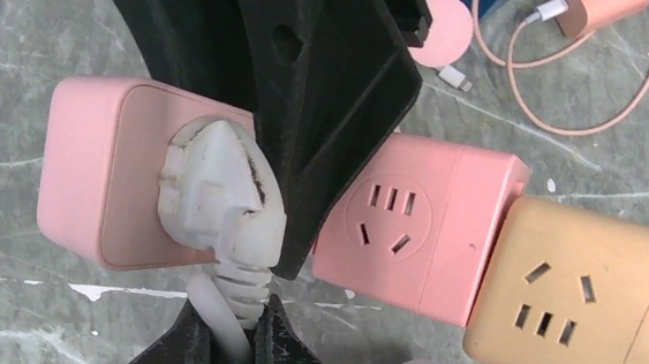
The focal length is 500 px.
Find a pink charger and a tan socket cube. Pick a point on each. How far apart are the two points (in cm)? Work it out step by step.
Pink charger: pixel (412, 225), depth ~ 16.6 cm
Tan socket cube: pixel (604, 288), depth ~ 13.9 cm
Difference in the image plane ~ 5.0 cm
Depth difference = 16.6 - 13.9 = 2.7 cm
Straight-line distance = sqrt(difference in the image plane**2 + depth difference**2) = sqrt(5.0**2 + 2.7**2) = 5.7 cm
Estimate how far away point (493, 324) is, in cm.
15.5
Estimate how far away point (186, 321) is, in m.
0.114
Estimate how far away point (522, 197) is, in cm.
15.3
